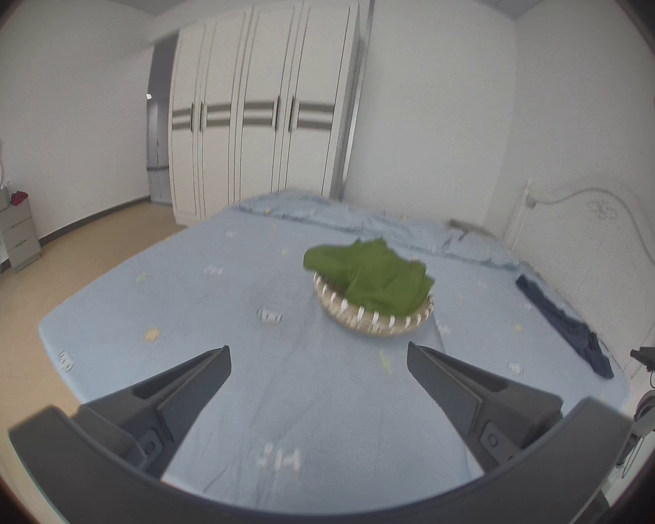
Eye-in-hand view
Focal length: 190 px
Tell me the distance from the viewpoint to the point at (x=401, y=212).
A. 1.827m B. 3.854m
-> A
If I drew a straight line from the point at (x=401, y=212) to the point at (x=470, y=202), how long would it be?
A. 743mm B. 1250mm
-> A
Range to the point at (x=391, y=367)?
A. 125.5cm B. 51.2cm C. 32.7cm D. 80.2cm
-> C
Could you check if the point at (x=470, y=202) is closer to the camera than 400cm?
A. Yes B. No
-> A
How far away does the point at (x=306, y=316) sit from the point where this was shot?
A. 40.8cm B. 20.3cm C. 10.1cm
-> A
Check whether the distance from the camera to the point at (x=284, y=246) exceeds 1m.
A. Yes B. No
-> B
